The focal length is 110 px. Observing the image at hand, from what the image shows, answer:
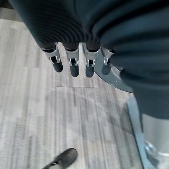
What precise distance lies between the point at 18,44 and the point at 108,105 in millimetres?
715

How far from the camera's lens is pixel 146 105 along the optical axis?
0.220 ft

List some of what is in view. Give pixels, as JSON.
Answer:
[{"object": "floor", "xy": [22, 106]}]

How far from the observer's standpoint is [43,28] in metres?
0.07

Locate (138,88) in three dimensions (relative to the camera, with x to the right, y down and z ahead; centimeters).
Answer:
(3.1, 0.2, 6.4)

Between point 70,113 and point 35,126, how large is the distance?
187mm

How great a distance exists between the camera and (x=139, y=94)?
67 millimetres

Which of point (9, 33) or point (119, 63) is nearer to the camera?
point (119, 63)

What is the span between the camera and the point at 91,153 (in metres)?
0.55

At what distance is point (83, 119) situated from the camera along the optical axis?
0.61m

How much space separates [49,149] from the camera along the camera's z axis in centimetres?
50.9

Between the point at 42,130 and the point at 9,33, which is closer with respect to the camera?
the point at 42,130

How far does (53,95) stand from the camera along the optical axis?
638mm

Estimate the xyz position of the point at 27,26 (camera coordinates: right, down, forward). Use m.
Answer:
(-0.033, -0.034, 0.067)

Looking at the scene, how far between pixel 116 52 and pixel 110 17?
20mm

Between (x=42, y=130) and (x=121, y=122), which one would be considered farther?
(x=121, y=122)

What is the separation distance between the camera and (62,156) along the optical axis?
48.5cm

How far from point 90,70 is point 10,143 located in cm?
54.4
